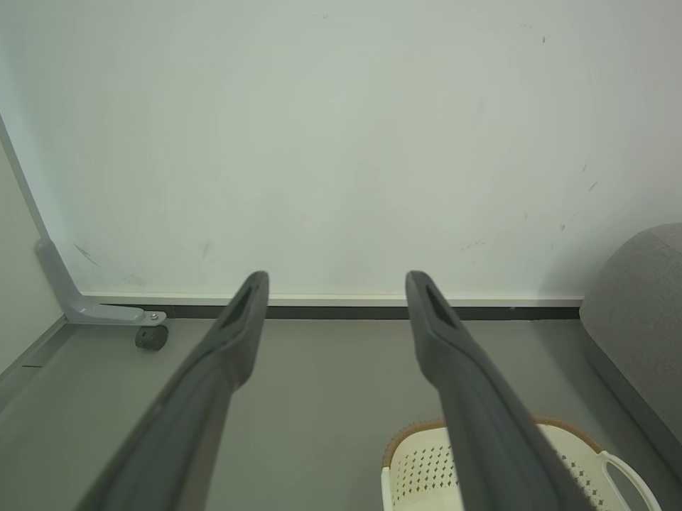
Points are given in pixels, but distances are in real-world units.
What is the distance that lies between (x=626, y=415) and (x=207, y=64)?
96.0 cm

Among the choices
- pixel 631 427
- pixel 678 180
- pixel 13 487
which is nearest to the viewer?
pixel 13 487

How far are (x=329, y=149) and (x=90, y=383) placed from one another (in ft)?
2.088

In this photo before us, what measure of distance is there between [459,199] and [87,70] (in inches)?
27.15

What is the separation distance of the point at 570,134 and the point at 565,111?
4.5 cm

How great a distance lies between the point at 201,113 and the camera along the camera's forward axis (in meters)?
0.587

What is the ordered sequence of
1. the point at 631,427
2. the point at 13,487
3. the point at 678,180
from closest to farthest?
the point at 13,487
the point at 631,427
the point at 678,180

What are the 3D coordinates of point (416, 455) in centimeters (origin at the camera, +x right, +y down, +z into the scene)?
(10.6, 27.9, 45.8)

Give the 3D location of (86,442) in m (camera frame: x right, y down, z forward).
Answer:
(-0.421, 0.309, 0.526)

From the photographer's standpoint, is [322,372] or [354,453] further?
[322,372]

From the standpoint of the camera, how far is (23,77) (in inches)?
21.20

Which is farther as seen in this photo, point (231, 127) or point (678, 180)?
point (678, 180)

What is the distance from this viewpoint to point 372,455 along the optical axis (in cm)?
54.2

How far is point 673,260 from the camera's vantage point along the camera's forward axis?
20.41 inches

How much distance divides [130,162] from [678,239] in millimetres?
945

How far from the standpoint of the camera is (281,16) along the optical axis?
0.527m

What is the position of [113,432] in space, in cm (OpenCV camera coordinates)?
(-38.4, 30.0, 54.4)

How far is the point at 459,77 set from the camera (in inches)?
22.76

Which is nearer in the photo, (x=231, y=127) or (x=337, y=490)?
(x=337, y=490)

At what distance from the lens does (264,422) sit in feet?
1.909

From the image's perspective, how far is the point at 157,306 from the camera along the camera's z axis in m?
0.767

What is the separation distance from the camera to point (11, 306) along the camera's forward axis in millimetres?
546

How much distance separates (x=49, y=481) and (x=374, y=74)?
0.817 m
